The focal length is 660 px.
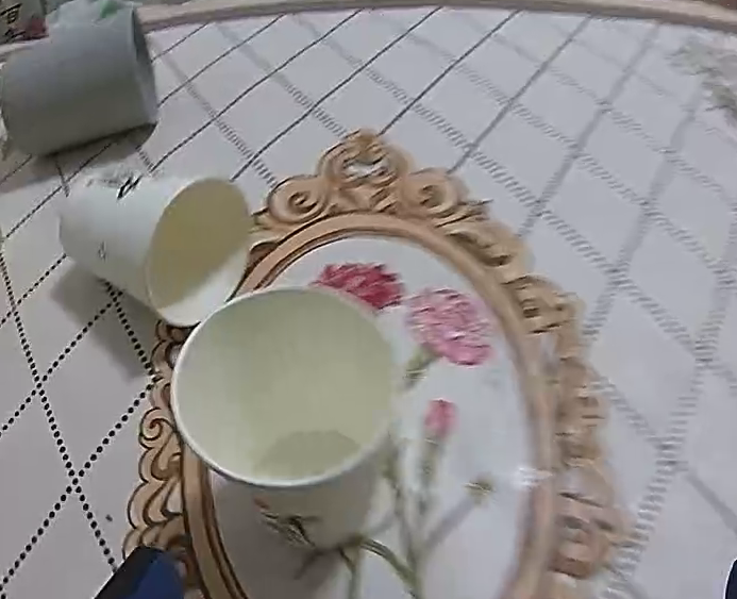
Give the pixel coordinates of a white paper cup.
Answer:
(288, 416)

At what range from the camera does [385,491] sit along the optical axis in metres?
0.26

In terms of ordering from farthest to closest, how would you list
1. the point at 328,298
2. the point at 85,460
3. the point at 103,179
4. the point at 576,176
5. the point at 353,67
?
the point at 353,67 → the point at 576,176 → the point at 103,179 → the point at 85,460 → the point at 328,298

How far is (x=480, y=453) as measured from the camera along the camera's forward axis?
0.27 meters

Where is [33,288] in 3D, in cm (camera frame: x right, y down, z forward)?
(-19.7, -1.0, 35.1)

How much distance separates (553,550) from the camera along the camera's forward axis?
242 millimetres

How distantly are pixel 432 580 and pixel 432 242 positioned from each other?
18.1 cm

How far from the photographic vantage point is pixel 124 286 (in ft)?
0.98

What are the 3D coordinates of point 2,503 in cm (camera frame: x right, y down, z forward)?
(-17.7, 9.0, 26.6)

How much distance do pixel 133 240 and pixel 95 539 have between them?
0.13 m

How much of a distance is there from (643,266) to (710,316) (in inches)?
1.82

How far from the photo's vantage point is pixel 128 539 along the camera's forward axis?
255mm

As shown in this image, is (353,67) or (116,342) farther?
(353,67)

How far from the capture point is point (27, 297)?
34.7 centimetres

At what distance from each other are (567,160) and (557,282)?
0.10 metres

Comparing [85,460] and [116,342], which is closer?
[85,460]

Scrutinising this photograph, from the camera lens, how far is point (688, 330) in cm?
30.8

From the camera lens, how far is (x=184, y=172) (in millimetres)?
402
